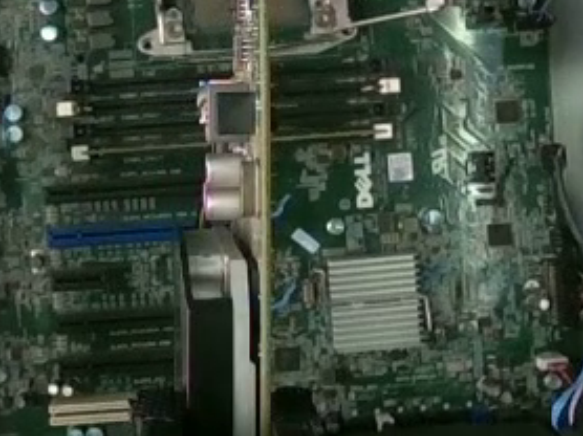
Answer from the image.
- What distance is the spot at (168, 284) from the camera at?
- approximately 392 mm
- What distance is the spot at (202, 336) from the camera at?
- approximately 140 mm
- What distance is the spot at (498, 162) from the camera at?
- approximately 410 mm
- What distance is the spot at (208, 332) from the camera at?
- approximately 140 mm
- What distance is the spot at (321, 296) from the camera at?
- approximately 402 mm
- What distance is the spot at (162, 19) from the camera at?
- approximately 379 mm
